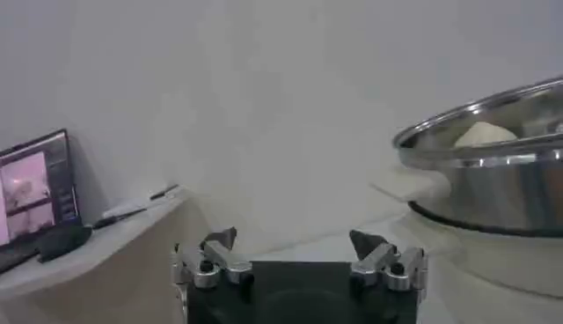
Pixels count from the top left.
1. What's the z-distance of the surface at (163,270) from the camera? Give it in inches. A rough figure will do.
30 in
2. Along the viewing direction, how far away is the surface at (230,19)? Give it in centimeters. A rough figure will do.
65 cm
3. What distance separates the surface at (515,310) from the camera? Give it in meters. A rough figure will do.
0.25 m
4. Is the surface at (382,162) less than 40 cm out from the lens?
no
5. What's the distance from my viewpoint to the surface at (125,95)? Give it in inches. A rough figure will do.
28 in
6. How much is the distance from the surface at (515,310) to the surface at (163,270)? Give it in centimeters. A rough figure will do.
74 cm
